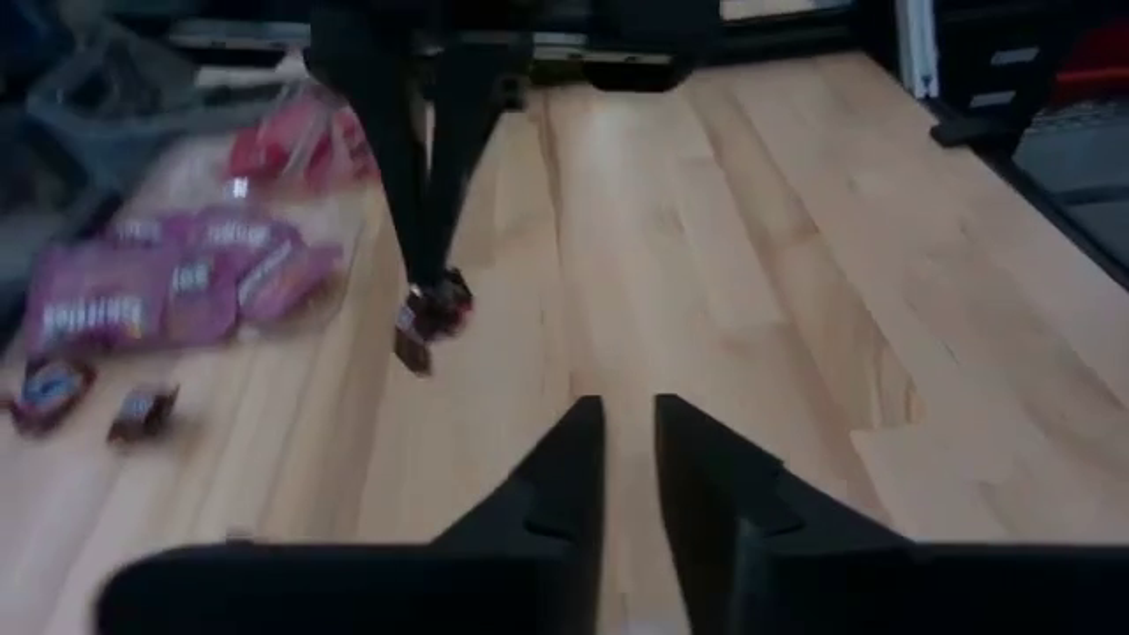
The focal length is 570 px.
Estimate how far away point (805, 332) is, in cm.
33.8
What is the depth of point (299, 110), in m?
0.52
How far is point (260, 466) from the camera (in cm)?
30.9
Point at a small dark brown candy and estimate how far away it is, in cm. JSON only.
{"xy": [150, 399], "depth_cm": 31.8}
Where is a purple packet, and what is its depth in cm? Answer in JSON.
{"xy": [295, 267], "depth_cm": 39.5}
